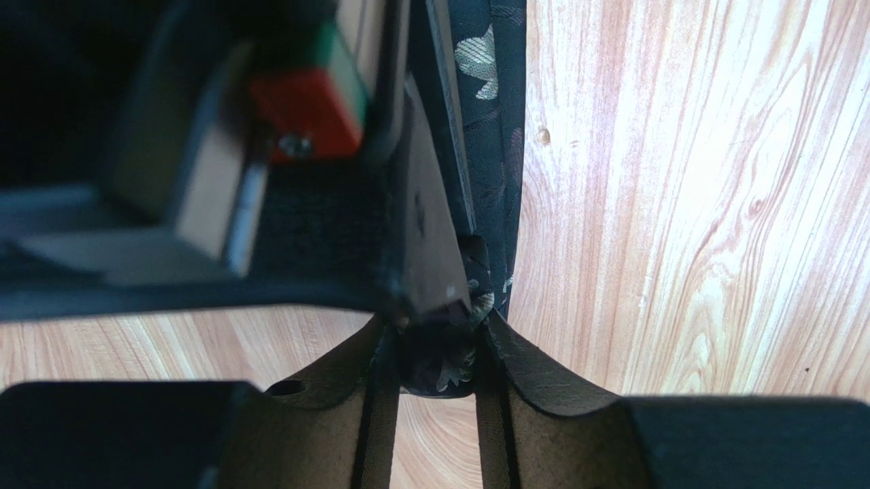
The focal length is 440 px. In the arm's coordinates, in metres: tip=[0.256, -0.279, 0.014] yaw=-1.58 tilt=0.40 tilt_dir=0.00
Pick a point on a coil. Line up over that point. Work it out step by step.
Coil: pixel (441, 358)
Going straight down, the gripper lands at: (438, 305)
Offset right in the image ≈ 0.001 m
Offset up in the image ≈ 0.005 m (as if seen from straight overhead; perspective puts the point's pixel below the landing spot)
Image right, in the arm's axes = (cos(yaw), sin(yaw)) = (cos(-1.58), sin(-1.58)) = (-0.009, -1.000)
Image up, in the arm's axes = (-sin(yaw), cos(yaw)) = (1.000, -0.009)
Move = offset right · image right + offset up · image up = 0.001 · (-0.009, -1.000) + 0.005 · (1.000, -0.009) = (0.005, -0.001) m
Target = tip + move = (0.256, -0.279) + (0.005, -0.001) = (0.261, -0.280) m
Distance to move = √(0.005² + (-0.001)²) = 0.005 m
Lined up already (within 0.02 m)? 0.005 < 0.02, so yes
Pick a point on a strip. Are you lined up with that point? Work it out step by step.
Strip: pixel (492, 142)
Going straight down, the gripper lands at: (438, 305)
Offset right in the image ≈ 0.014 m
Offset up in the image ≈ 0.056 m
Image right, in the arm's axes = (cos(yaw), sin(yaw)) = (cos(-1.58), sin(-1.58)) = (-0.009, -1.000)
Image up, in the arm's axes = (-sin(yaw), cos(yaw)) = (1.000, -0.009)
Move = offset right · image right + offset up · image up = 0.014 · (-0.009, -1.000) + 0.056 · (1.000, -0.009) = (0.056, -0.015) m
Target = tip + move = (0.256, -0.279) + (0.056, -0.015) = (0.312, -0.294) m
Distance to move = √(0.056² + (-0.015)²) = 0.058 m
Lined up (within 0.02 m)? 0.058 ≥ 0.02, so no
